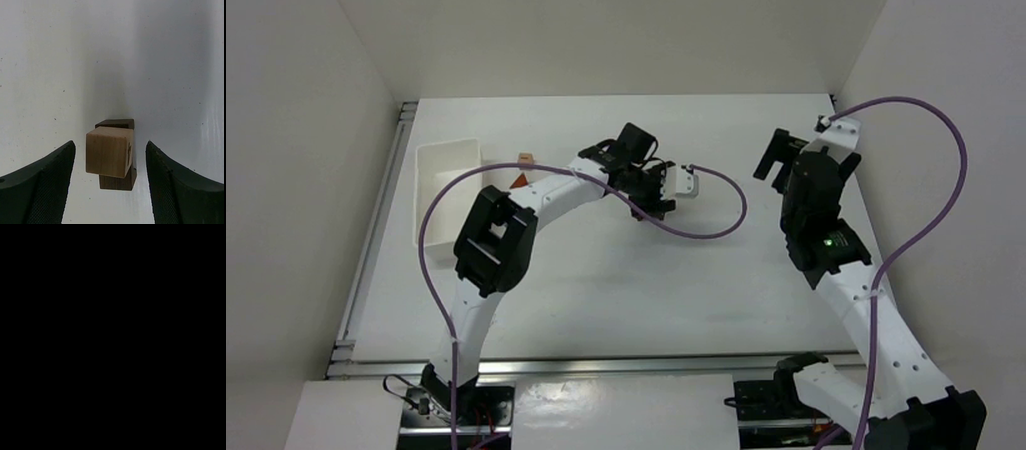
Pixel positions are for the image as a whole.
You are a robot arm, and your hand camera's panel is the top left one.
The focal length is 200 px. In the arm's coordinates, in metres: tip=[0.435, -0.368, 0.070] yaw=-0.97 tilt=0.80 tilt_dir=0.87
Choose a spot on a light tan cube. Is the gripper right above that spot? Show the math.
Light tan cube: pixel (108, 151)
Spot straight below the gripper: (108, 145)
Gap right in the picture ≈ 0.003 m
Gap up in the picture ≈ -0.003 m
Picture right, in the arm's axes = (cos(yaw), sin(yaw)) = (cos(-0.97), sin(-0.97)) = (0.565, -0.825)
Picture up, in the arm's axes = (-sin(yaw), cos(yaw)) = (0.825, 0.565)
Move = gap right * picture right + gap up * picture up = 0.003 * (0.565, -0.825) + (-0.003) * (0.825, 0.565) = (-0.001, -0.004) m
Goal = tip + move = (0.435, -0.368) + (-0.001, -0.004) = (0.434, -0.372) m
Length of the move = sqrt((-0.001)^2 + (-0.004)^2) = 0.004 m
Lined up (within 0.02 m)? 0.004 < 0.02, so yes
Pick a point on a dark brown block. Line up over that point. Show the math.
Dark brown block: pixel (117, 182)
Spot straight below the gripper: (108, 145)
Gap right in the picture ≈ 0.001 m
Gap up in the picture ≈ -0.038 m
Picture right, in the arm's axes = (cos(yaw), sin(yaw)) = (cos(-0.97), sin(-0.97)) = (0.565, -0.825)
Picture up, in the arm's axes = (-sin(yaw), cos(yaw)) = (0.825, 0.565)
Move = gap right * picture right + gap up * picture up = 0.001 * (0.565, -0.825) + (-0.038) * (0.825, 0.565) = (-0.031, -0.022) m
Goal = tip + move = (0.435, -0.368) + (-0.031, -0.022) = (0.404, -0.390) m
Length of the move = sqrt((-0.031)^2 + (-0.022)^2) = 0.038 m
Lined up to begin with (within 0.02 m)? 0.038 >= 0.02, so no
